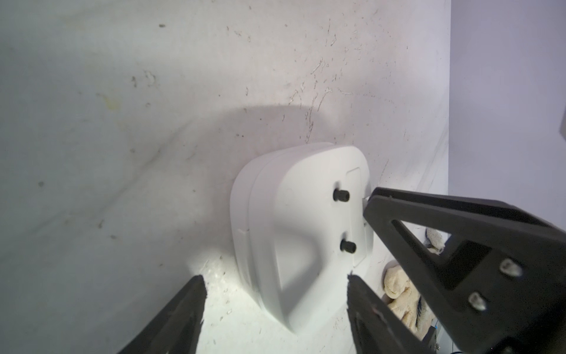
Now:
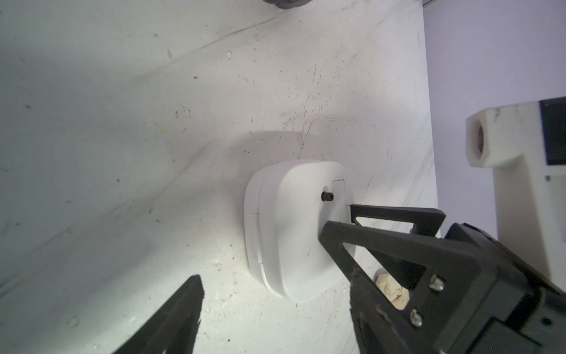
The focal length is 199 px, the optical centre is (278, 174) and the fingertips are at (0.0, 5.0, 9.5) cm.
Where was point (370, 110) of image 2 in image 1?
[390, 82]
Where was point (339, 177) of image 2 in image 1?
[355, 165]
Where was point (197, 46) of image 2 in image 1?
out of view
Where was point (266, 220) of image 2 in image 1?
[261, 236]
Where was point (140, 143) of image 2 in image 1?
[76, 125]
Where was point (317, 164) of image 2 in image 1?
[330, 152]
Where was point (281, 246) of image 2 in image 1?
[280, 264]
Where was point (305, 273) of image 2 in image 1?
[315, 298]
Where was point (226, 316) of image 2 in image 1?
[216, 343]
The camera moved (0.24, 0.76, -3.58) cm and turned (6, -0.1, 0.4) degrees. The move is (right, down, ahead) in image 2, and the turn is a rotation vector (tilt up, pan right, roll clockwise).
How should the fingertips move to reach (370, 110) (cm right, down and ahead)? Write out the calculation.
Match in image 1: (390, 82)
Lens distortion: small
With the camera's turn undone = (390, 82) rotated by (-6, 0.1, -0.4) degrees = (385, 105)
Disparity in x = 385 − 370 = 15 px
Pixels from centre = 385 − 278 = 107 px
Depth = (focal length × move right − pixels from centre × move ahead) / disparity = (199 × 0.24 − 107 × (-3.58)) / 15 = (47.76 − (-383.06)) / 15 = 430.82 / 15 = 28.7 cm
Right of the camera ≈ 13.3 cm
Down from the camera ≈ -8.7 cm
Offset = (right, down, depth) − fingertips = (13.3, -8.7, 28.7) − (0.0, 5.0, 9.5) = (13.3, -13.7, 19.2) cm
Would closing now pinch that exact spot? no
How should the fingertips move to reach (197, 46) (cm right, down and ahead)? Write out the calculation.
Match in image 1: out of view, so can't triangulate
Depth ≈ 12.9 cm
Right of the camera ≈ -5.3 cm
Down from the camera ≈ -7.8 cm
Offset = (right, down, depth) − fingertips = (-5.3, -7.8, 12.9) − (0.0, 5.0, 9.5) = (-5.3, -12.8, 3.4) cm
Would closing now pinch that exact spot? no
